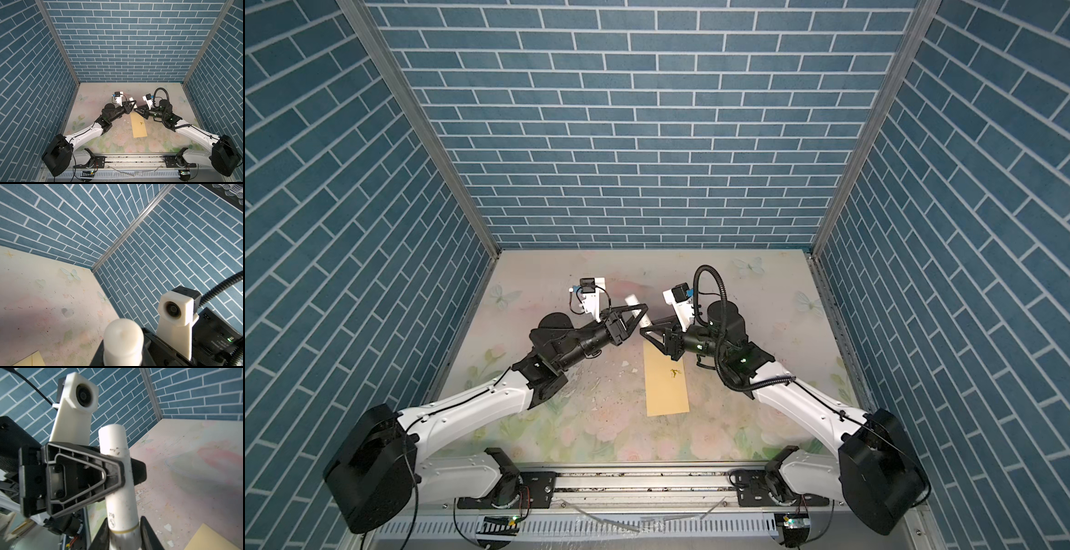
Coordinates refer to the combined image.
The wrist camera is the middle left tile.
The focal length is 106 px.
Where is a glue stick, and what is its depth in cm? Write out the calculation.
Location: (123, 336)
Endpoints: (103, 343), (143, 343)
Span in the image = 143 - 103 = 40 px
True span: about 2.3 cm
Distance from the camera = focal length * true span / span in the image = 106 * 2.3 / 40 = 6.1 cm
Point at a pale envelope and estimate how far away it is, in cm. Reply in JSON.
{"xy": [29, 360], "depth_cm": 25.3}
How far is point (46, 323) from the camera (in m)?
0.335
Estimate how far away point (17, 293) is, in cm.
32.5
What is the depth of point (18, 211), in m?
0.359
